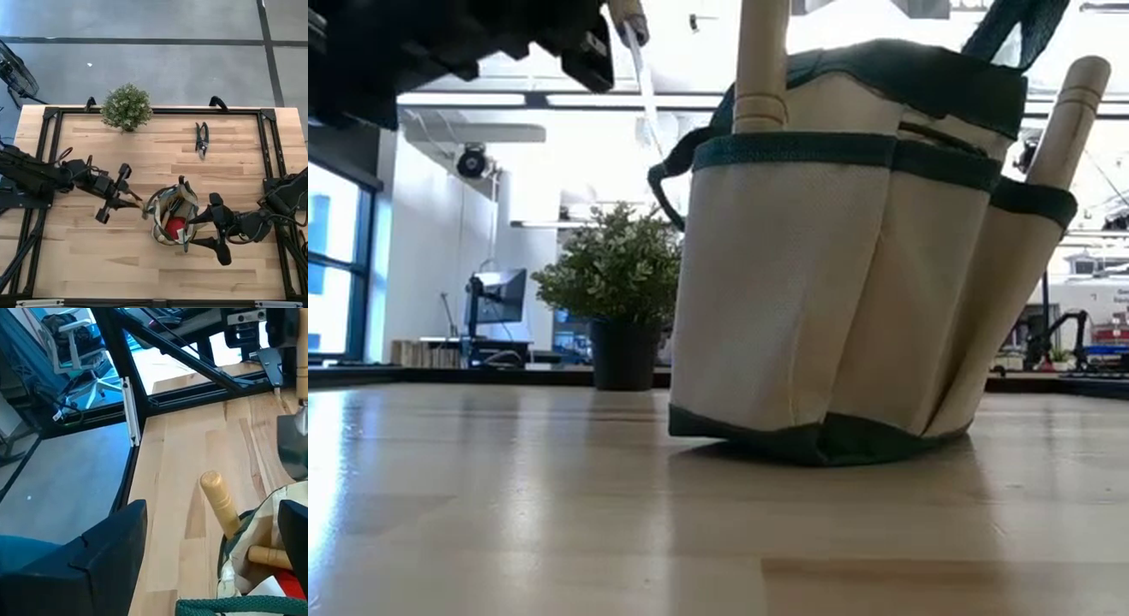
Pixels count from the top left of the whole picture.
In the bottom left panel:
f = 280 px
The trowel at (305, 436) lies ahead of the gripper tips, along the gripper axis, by 14 centimetres.
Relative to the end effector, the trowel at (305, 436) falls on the right.
